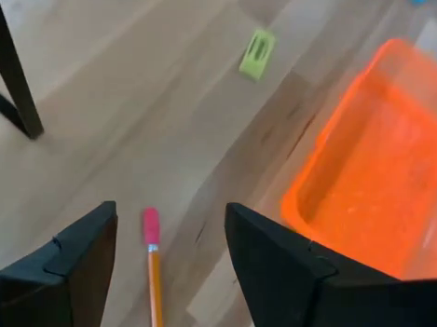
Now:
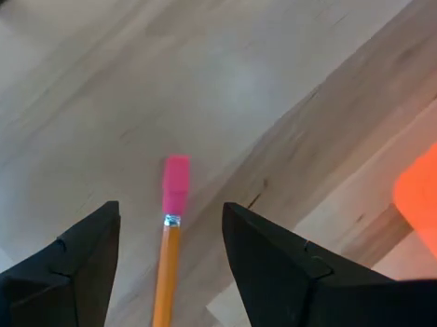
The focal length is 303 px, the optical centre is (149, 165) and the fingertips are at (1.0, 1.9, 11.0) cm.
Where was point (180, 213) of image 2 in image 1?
[157, 243]
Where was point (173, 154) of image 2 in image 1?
[148, 207]
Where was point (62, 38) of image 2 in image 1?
[75, 150]
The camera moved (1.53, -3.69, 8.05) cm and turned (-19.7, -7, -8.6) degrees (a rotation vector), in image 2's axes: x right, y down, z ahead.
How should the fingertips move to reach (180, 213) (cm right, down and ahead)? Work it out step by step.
Same point in image 1: (157, 243)
Lens distortion: small
With the camera's turn undone = (157, 243) rotated by (19.7, 7, 8.6) degrees = (190, 141)
Disparity in y = 141 − 213 = -72 px
Pixels from centre = 141 − 165 = -24 px
Depth = (focal length × move down − pixels from centre × move ahead) / disparity = (303 × (-3.69) − (-24) × 8.05) / (-72) = (-1118.07 − (-193.2)) / (-72) = -924.87 / (-72) = 12.8 cm
Right of the camera = (x − centre x) × depth / focal length = (180 − 149) × 12.8 / 303 = 1.3 cm
Down from the camera = (y − centre y) × depth / focal length = (213 − 165) × 12.8 / 303 = 2.0 cm
Offset = (right, down, depth) − fingertips = (1.3, 2.0, 12.8) − (1.0, 1.9, 11.0) = (0.3, 0.1, 1.8) cm
Between the fingers? no
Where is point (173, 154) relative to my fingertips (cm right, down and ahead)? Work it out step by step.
Same point in image 1: (148, 207)
Lens distortion: small
With the camera's turn undone = (148, 207) rotated by (19.7, 7, 8.6) degrees = (187, 104)
Disparity in y = 104 − 154 = -50 px
Pixels from centre = 104 − 165 = -61 px
Depth = (focal length × move down − pixels from centre × move ahead) / disparity = (303 × (-3.69) − (-61) × 8.05) / (-50) = (-1118.07 − (-491.05)) / (-50) = -627.02 / (-50) = 12.5 cm
Right of the camera = (x − centre x) × depth / focal length = (173 − 149) × 12.5 / 303 = 1.0 cm
Down from the camera = (y − centre y) × depth / focal length = (154 − 165) × 12.5 / 303 = -0.5 cm
Offset = (right, down, depth) − fingertips = (1.0, -0.5, 12.5) − (1.0, 1.9, 11.0) = (0.0, -2.4, 1.5) cm
Between the fingers? no
